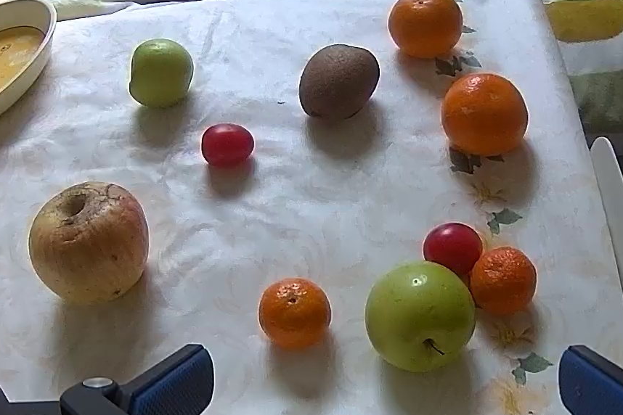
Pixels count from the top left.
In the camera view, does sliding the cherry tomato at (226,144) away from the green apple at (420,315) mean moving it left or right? Left
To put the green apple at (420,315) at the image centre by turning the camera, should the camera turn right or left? Right
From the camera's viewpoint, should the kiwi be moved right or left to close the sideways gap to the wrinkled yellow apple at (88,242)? Left
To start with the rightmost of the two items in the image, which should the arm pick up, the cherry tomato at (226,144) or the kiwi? The kiwi
